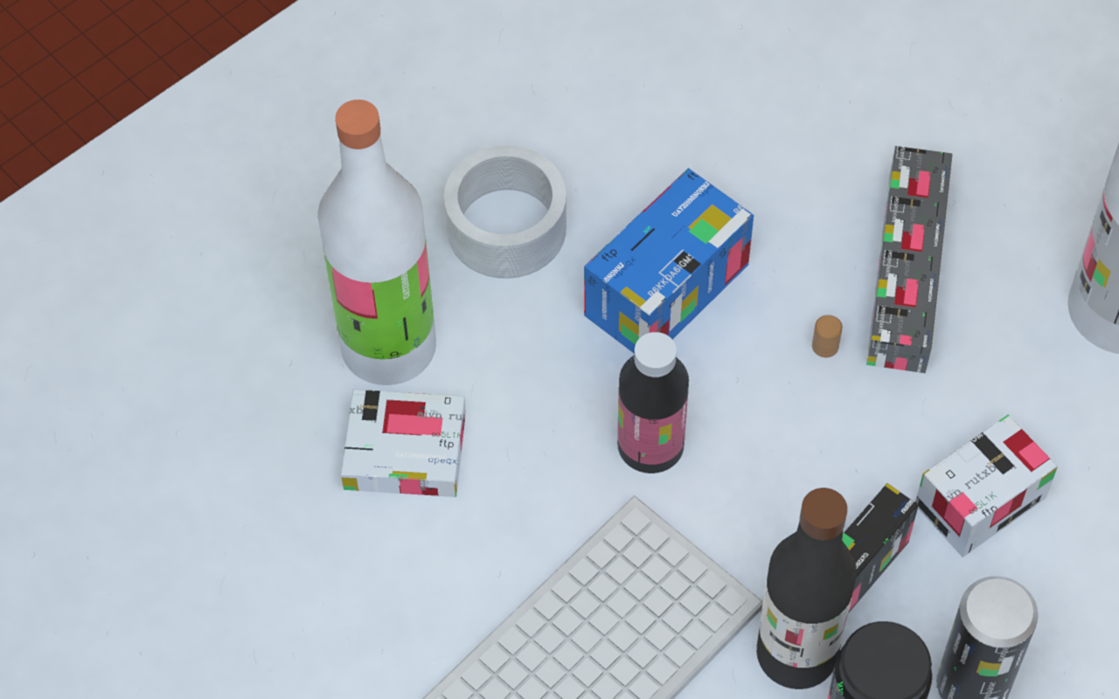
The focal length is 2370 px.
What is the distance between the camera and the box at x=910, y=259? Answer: 1.86 m.
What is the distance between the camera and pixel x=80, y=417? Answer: 1.84 m.
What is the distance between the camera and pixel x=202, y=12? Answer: 2.88 m.
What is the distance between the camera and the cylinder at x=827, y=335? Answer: 1.84 m.
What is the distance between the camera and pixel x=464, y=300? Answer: 1.90 m.
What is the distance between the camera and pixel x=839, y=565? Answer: 1.59 m.
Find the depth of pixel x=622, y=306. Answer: 1.82 m.
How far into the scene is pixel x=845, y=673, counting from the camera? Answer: 1.58 m.
